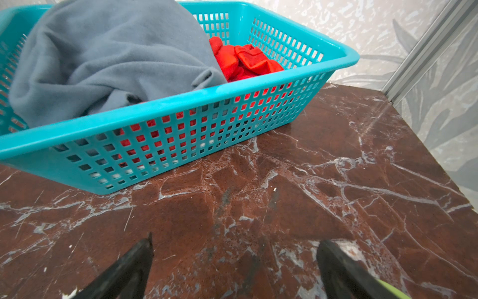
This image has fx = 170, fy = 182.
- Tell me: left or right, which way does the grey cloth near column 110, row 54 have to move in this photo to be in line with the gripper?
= right
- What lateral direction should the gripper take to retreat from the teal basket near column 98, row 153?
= right
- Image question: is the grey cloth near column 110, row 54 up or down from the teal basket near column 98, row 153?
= up
